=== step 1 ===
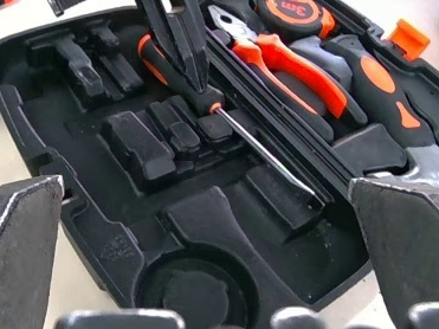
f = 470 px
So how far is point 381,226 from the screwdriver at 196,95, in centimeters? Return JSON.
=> {"result_cm": 21.2}
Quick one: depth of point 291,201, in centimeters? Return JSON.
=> {"result_cm": 26.0}
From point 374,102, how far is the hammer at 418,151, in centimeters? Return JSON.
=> {"result_cm": 4.5}
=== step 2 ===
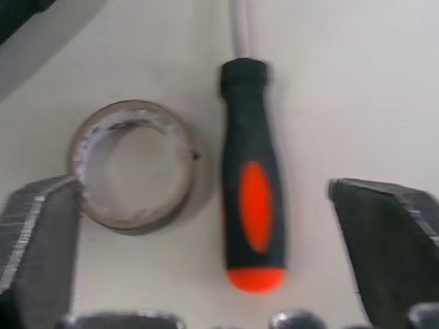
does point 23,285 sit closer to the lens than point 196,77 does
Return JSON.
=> {"result": true}
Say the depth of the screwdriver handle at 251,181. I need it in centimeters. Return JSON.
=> {"result_cm": 17.8}
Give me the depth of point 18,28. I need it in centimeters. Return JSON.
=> {"result_cm": 20.4}
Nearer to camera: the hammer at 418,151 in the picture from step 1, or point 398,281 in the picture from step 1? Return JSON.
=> {"result": "point 398,281 in the picture from step 1"}
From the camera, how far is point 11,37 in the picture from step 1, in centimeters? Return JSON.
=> {"result_cm": 28.6}
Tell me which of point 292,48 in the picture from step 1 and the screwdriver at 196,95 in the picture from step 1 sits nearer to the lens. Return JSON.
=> {"result": "screwdriver at 196,95 in the picture from step 1"}
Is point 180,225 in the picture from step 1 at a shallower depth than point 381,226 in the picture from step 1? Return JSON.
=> {"result": false}
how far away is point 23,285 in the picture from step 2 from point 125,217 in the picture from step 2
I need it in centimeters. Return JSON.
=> {"result_cm": 12.1}
